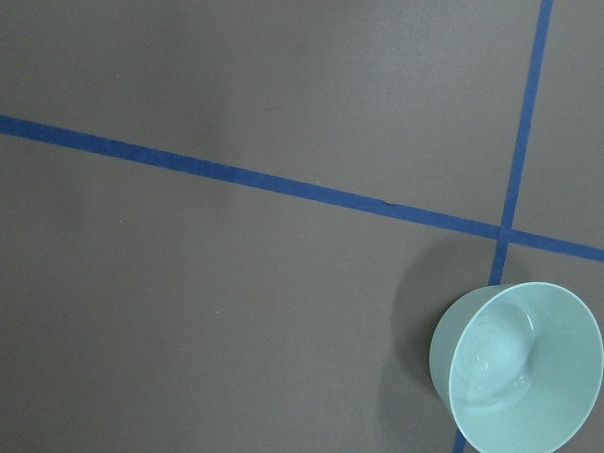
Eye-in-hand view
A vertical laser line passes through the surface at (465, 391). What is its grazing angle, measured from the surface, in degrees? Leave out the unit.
79
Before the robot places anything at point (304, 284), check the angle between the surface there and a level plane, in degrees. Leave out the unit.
0
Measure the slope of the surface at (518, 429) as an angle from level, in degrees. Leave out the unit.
70
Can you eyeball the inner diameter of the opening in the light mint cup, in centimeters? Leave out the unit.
11.2
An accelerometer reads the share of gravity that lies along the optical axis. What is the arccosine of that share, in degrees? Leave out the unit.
14
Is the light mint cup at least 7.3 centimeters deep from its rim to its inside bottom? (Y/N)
N
